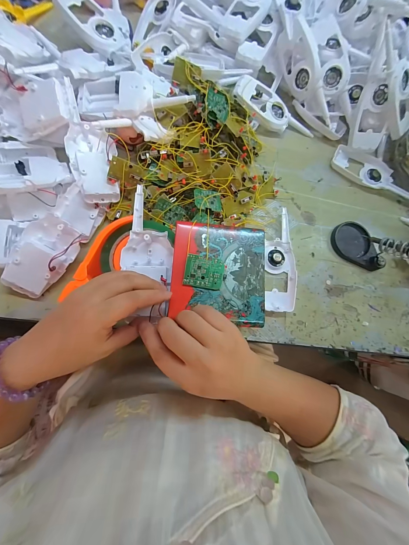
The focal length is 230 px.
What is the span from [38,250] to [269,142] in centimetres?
41.4

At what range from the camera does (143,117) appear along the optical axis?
328mm

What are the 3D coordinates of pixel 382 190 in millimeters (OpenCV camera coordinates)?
(332, -152, 432)

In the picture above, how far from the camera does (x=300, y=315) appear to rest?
36.1cm

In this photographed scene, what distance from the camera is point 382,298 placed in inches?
15.09

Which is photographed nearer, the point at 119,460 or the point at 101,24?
the point at 119,460

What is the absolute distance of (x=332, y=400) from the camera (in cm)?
27.4

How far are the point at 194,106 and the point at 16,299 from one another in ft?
1.206

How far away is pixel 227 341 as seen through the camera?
21.0 centimetres

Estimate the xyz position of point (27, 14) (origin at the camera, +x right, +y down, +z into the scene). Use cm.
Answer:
(-30.7, -44.6, 40.1)

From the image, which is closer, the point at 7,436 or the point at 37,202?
the point at 7,436

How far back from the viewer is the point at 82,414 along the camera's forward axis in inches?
11.62

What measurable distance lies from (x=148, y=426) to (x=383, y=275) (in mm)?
423

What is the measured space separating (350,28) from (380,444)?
1.964 feet

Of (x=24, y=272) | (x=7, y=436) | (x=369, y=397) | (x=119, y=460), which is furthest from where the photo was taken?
(x=369, y=397)

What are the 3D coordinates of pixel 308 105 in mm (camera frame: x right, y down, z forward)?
(189, -303, 421)

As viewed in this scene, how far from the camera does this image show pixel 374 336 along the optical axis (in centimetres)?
36.8

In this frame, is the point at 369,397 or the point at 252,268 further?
the point at 369,397

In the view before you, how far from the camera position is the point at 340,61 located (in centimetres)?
37.9

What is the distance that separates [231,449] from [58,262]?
299 millimetres

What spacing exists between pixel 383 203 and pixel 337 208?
0.095 m

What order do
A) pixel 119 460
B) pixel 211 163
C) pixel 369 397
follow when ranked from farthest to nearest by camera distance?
pixel 369 397
pixel 211 163
pixel 119 460

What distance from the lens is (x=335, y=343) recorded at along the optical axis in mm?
357
